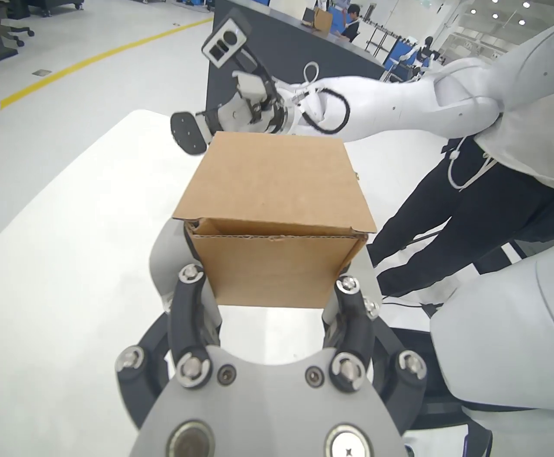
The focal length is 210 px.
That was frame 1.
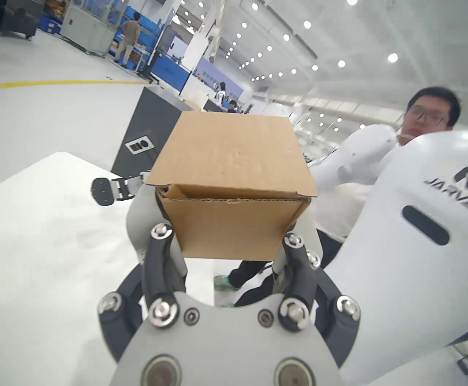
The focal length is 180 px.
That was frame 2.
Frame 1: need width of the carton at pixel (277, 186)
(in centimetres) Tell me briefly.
Somewhere near 8.6 cm.
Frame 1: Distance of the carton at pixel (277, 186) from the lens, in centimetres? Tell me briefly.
Approximately 10.2 cm.
